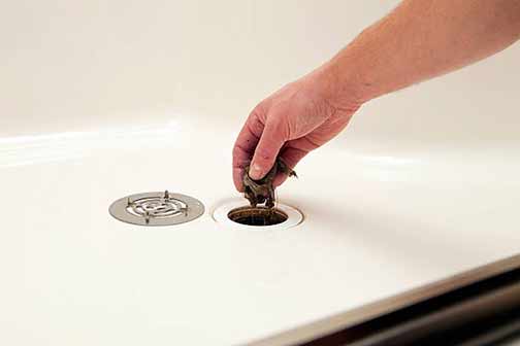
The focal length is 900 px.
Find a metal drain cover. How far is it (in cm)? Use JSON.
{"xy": [157, 209], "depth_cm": 104.8}
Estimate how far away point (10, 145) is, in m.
1.181
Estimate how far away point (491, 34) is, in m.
0.803
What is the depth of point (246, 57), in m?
1.302
